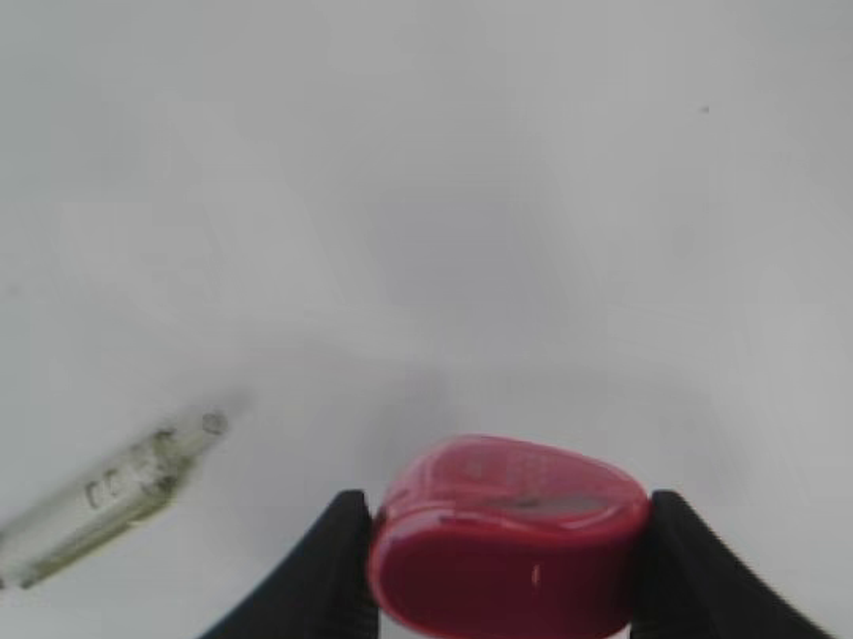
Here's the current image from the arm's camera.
Could you estimate how far the red pencil sharpener is from the fingertips of the gripper in millimeters? Approx. 19 millimeters.
